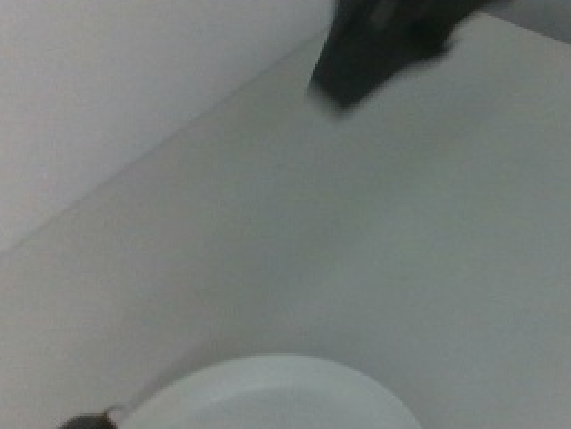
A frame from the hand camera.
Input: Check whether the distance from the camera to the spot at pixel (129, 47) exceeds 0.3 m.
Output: yes
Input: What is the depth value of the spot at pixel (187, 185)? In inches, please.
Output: I'd say 31.0 in.
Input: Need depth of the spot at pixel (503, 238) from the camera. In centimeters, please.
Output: 68.5 cm from the camera.
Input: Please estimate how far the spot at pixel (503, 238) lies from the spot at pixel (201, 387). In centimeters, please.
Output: I get 22.7 cm.
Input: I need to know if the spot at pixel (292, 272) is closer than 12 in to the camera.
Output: no
